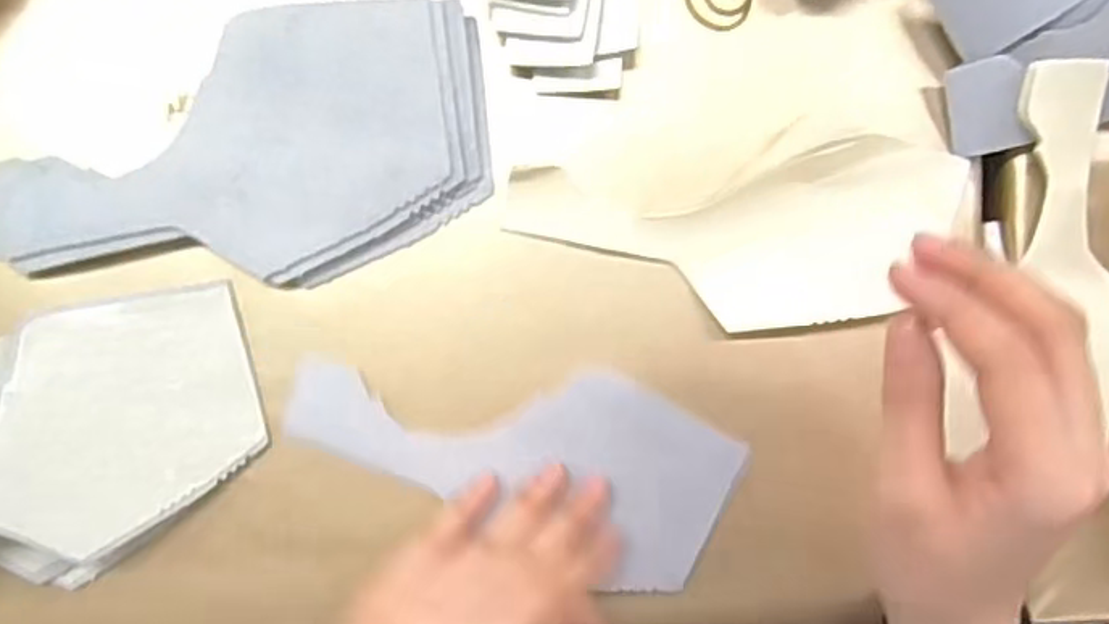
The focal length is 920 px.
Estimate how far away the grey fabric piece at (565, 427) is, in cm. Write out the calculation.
Endpoints: (304, 363), (702, 555)
Real size ≈ 18.3 cm
Size in pixels = √((702 − 304)² + (555 − 363)²) = 442 px
Depth = focal length × real size / size in pixels = 920 × 18.3 / 442 = 38.1 cm
